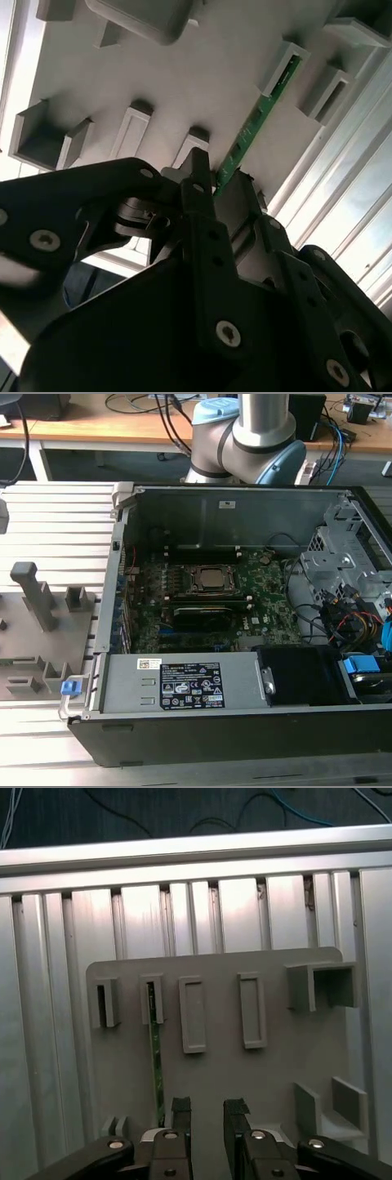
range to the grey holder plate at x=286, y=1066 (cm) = 26.3
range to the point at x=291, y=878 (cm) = 27.0
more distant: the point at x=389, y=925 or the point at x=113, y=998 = point at x=389, y=925
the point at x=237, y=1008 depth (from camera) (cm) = 25.9
